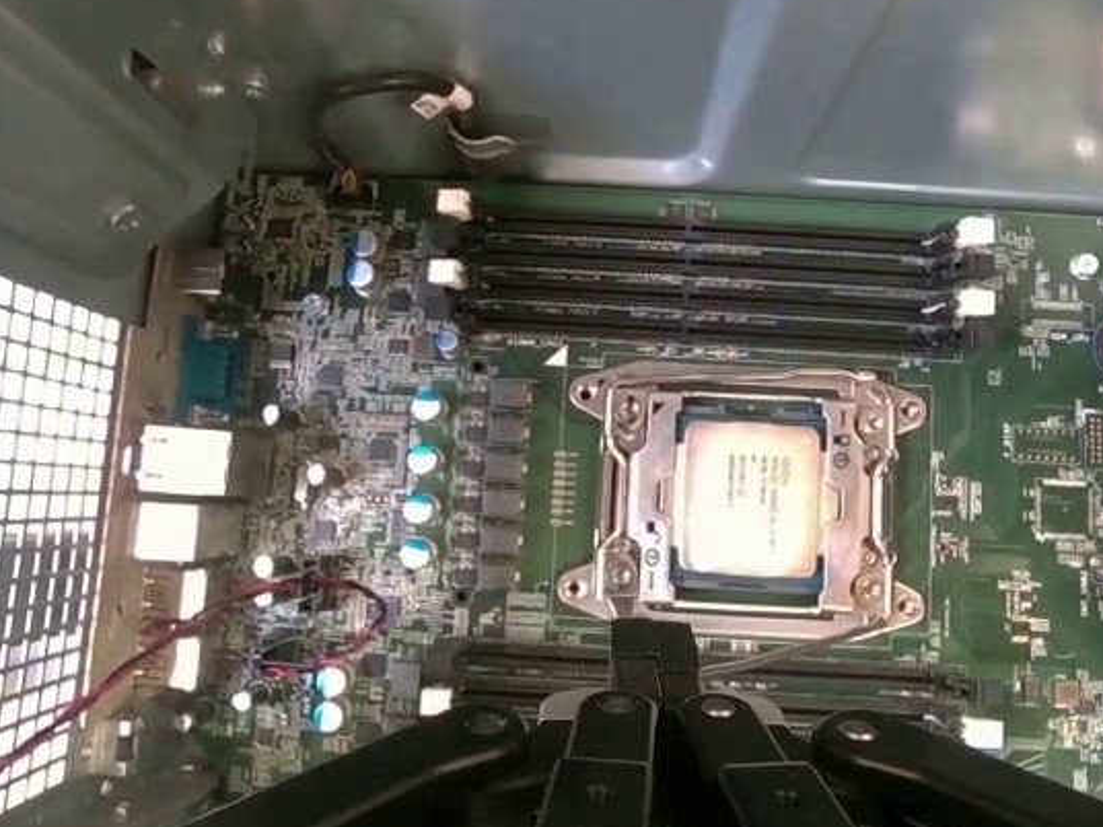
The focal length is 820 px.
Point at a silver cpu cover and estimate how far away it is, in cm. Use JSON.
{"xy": [772, 494], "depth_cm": 22.4}
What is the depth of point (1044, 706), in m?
0.225
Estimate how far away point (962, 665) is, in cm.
22.7
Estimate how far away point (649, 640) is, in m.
0.153
